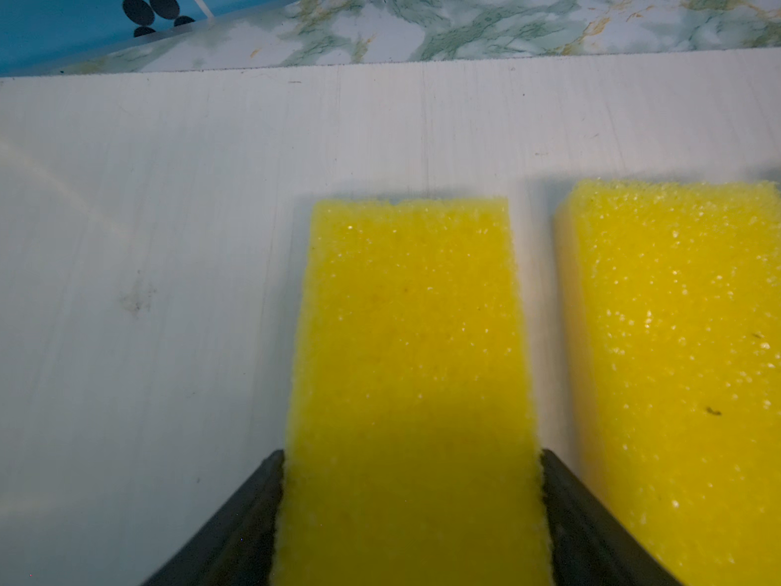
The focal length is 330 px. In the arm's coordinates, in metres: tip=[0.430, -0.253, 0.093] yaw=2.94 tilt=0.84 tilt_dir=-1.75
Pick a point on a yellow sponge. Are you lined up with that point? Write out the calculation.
Yellow sponge: pixel (408, 319)
Spot straight below the gripper: (406, 468)
Offset right in the picture ≈ 0.001 m
Offset up in the picture ≈ 0.038 m
Picture right, in the arm's axes = (cos(yaw), sin(yaw)) = (cos(2.94), sin(2.94)) = (-0.980, 0.200)
Picture up, in the arm's axes = (-sin(yaw), cos(yaw)) = (-0.200, -0.980)
Move = offset right × picture right + offset up × picture up = 0.001 × (-0.980, 0.200) + 0.038 × (-0.200, -0.980) = (-0.009, -0.037) m
Target = tip + move = (0.430, -0.253) + (-0.009, -0.037) = (0.421, -0.290) m
Distance to move = √((-0.009)² + (-0.037)²) = 0.038 m
Lined up (within 0.02 m)? 0.038 ≥ 0.02, so no
